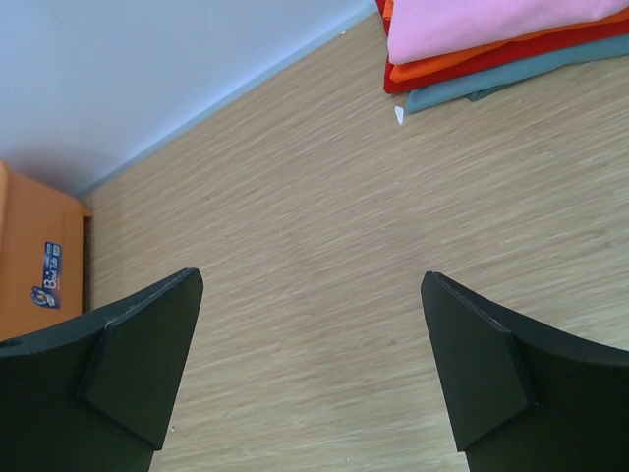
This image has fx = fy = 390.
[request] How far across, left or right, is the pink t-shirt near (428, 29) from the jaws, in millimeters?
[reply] right: 110
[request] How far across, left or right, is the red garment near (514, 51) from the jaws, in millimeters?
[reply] right: 199
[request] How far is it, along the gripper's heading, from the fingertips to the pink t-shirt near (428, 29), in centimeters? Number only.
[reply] 30.5
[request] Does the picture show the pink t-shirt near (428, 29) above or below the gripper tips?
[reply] above
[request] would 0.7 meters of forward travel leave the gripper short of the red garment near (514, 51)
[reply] no
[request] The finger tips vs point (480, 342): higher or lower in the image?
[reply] higher
